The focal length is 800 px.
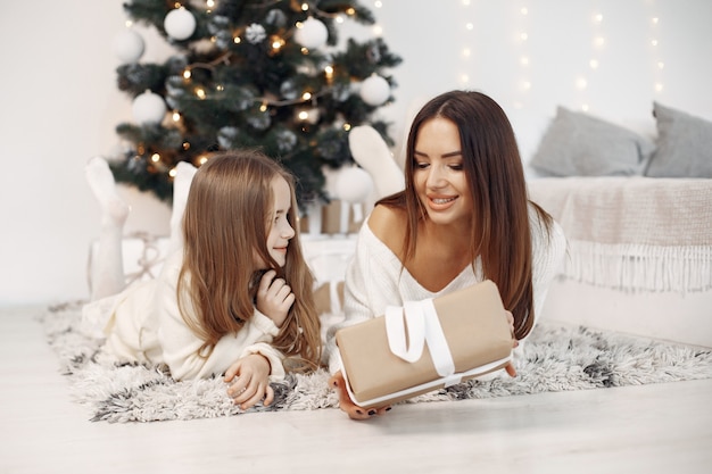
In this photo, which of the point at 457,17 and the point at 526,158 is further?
the point at 457,17

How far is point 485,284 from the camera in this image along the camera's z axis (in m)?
1.24

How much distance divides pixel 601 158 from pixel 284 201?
1.74m

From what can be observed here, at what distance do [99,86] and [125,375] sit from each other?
76.4 inches

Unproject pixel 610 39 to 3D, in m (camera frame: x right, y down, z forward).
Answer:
(1.26, -0.98, 3.97)

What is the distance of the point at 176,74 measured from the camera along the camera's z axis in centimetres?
293

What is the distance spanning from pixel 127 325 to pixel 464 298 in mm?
903

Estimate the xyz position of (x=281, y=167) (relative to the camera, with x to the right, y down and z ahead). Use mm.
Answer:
(-154, -144, 1658)

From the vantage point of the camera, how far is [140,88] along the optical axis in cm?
292

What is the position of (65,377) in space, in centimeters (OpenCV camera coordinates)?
(-63, 31, 175)

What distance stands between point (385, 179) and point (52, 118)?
1563 mm

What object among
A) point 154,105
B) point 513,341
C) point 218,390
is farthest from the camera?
point 154,105

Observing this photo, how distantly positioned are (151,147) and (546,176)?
1.48 m

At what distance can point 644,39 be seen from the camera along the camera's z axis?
4012 millimetres

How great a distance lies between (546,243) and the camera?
1555 mm

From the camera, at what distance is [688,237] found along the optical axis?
6.75 feet

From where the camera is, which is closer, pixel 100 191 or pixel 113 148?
pixel 100 191

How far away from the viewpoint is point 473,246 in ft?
4.75

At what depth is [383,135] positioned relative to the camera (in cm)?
302

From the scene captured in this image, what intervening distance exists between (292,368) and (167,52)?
2.03m

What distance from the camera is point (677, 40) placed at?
4.05 metres

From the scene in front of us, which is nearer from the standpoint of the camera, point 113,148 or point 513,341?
point 513,341

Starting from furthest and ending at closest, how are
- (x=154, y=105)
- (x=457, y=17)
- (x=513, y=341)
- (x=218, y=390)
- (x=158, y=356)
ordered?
(x=457, y=17), (x=154, y=105), (x=158, y=356), (x=218, y=390), (x=513, y=341)
